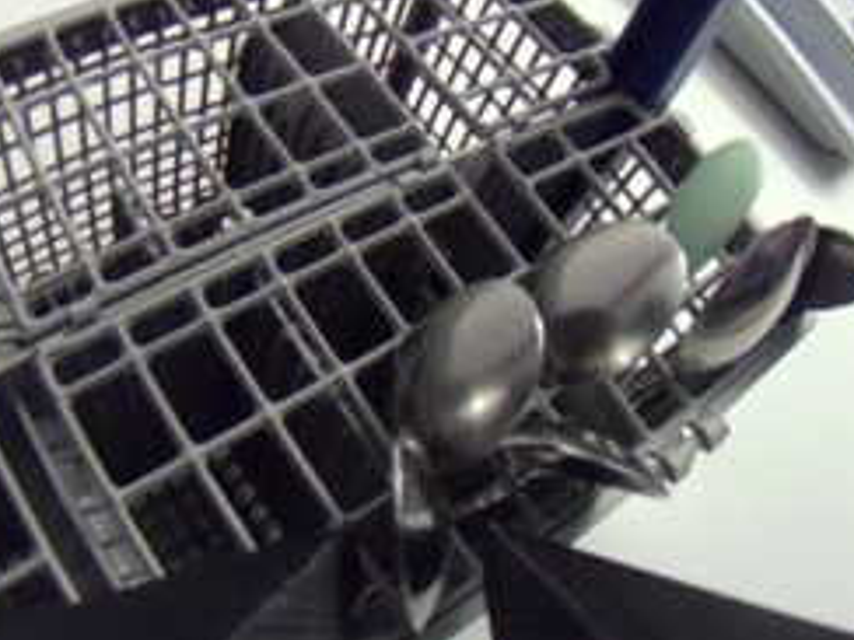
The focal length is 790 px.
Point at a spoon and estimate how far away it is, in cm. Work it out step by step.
Position in the image: (470, 372)
Endpoints: (472, 288), (472, 463)
Size in pixels = 463 - 288 = 175 px
Actual size ~ 2.6 cm
Depth = focal length * actual size / size in pixels = 790 * 2.6 / 175 = 11.7 cm
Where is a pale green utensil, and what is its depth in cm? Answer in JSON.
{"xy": [726, 187], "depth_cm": 14.8}
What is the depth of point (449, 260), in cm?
16.1
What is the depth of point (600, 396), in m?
0.15
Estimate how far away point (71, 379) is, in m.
0.12
